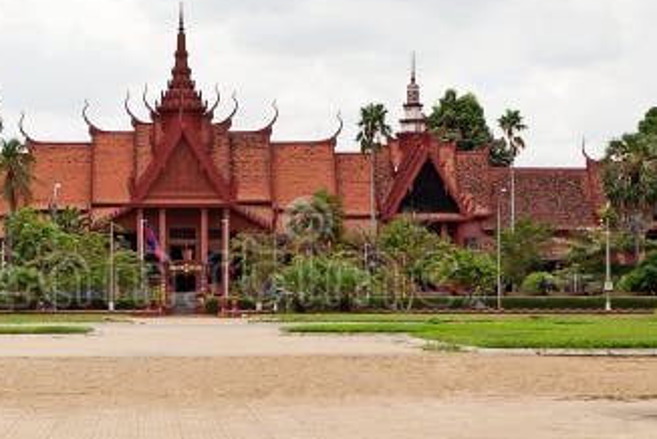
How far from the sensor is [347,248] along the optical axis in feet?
182

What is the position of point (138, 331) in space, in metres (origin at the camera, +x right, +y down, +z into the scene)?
(-4.75, 2.80, 35.46)

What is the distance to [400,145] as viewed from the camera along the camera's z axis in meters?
66.6

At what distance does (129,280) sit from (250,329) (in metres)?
18.0

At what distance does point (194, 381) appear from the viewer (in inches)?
644

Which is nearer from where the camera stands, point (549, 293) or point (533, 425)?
point (533, 425)

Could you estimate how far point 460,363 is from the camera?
65.4 feet

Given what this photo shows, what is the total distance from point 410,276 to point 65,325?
62.4 ft

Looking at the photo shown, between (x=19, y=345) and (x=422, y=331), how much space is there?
32.1 ft

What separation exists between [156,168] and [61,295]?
9.62 meters

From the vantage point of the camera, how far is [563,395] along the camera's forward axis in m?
14.7

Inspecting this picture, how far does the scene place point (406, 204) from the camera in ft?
211

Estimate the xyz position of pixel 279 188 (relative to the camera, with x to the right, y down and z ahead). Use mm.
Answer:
(-2258, -1413, 65157)

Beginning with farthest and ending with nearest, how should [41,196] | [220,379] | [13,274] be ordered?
[41,196], [13,274], [220,379]

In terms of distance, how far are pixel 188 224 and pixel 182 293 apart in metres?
3.21

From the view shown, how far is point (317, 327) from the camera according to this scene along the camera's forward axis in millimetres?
35673

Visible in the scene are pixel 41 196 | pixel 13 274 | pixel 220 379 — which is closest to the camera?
pixel 220 379

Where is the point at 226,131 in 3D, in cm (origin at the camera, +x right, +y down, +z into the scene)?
(-461, -397, 6478)

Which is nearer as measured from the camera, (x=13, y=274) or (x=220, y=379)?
(x=220, y=379)

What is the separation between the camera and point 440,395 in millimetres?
14579

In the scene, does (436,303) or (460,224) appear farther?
(460,224)

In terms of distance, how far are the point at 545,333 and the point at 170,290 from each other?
1288 inches

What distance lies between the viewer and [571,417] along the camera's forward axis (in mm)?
12112
